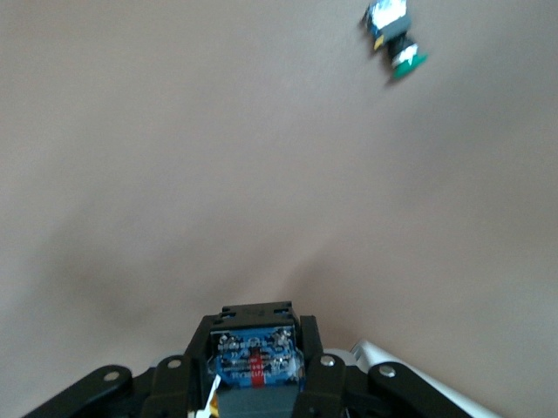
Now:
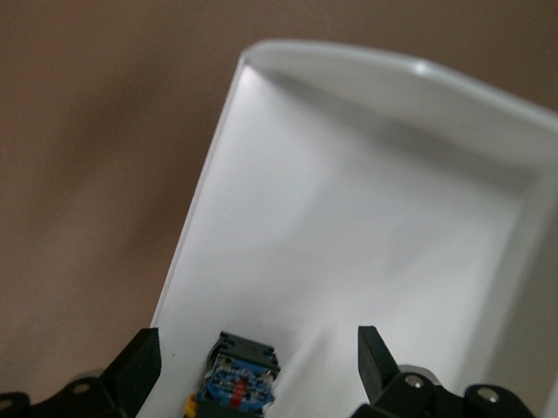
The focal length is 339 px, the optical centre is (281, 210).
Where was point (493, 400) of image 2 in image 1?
on the gripper
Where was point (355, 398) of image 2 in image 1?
out of view
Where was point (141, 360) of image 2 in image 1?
on the gripper
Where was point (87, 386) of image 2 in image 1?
on the gripper
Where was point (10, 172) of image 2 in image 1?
[75, 302]
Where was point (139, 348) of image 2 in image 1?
on the gripper
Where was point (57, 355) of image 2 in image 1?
out of view
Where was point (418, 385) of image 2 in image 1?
on the gripper
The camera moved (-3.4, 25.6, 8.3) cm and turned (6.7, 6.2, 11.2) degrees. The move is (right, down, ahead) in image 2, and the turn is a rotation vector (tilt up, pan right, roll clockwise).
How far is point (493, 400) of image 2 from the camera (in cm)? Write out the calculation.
Match in image 1: it moves with the camera, so can't triangulate
Depth by eye ≈ 9.2 cm
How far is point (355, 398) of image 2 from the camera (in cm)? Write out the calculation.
Match in image 1: out of view, so can't triangulate
Depth by eye ≈ 21.5 cm
